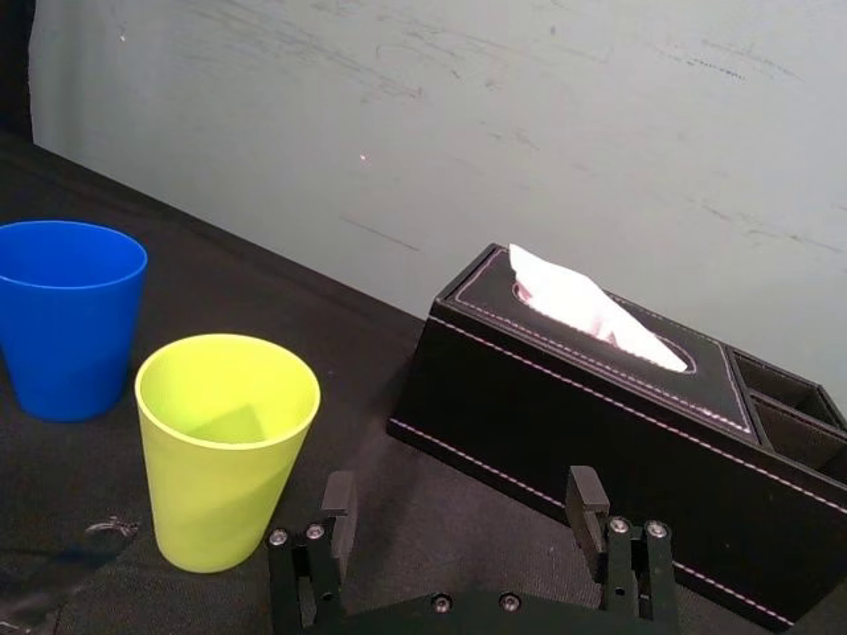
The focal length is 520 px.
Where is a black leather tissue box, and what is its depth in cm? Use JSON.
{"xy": [724, 449], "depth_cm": 24.5}
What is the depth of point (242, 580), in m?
0.21
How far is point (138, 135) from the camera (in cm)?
79.0
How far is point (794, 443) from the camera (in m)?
0.32
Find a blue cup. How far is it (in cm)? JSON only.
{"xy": [72, 311], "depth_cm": 21.3}
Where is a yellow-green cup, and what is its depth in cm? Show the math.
Pixel: (228, 402)
Edge pixels: (219, 334), (250, 554)
Size in the image = sqrt((250 - 219)^2 + (554 - 334)^2) = 222 px
Physical size ≈ 9.2 cm
Distance from the camera = focal length * physical size / size in the image = 520 * 9.2 / 222 = 21.5 cm
